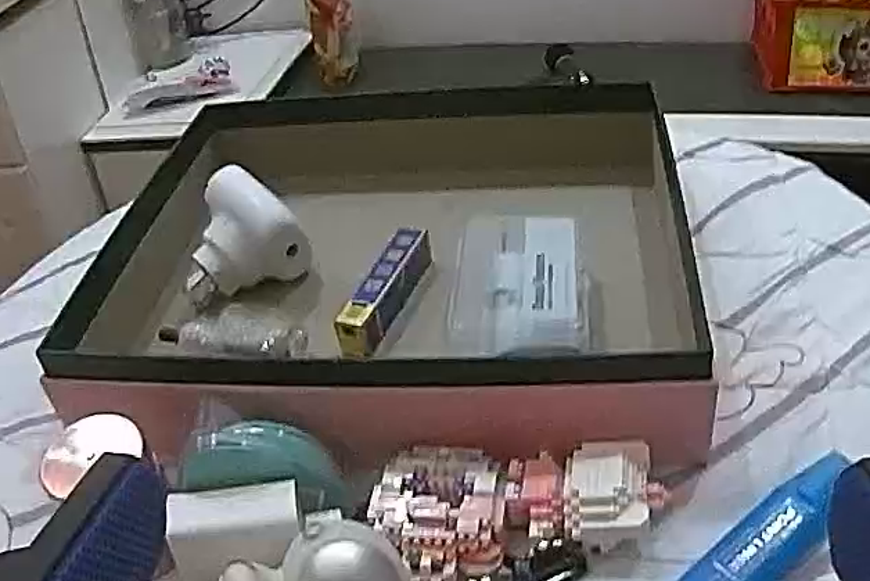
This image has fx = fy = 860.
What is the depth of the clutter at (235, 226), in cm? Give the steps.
Actual span ≈ 6.2 cm
Endpoints: (219, 170), (252, 284)
Span in pixels = √((252 − 219)² + (284 − 170)²) = 119 px
Distance = focal length × actual span ÷ span in pixels = 860 × 6.2 ÷ 119 = 44.8 cm
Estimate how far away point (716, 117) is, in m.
1.223
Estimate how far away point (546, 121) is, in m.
0.503
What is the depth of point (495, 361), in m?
0.308
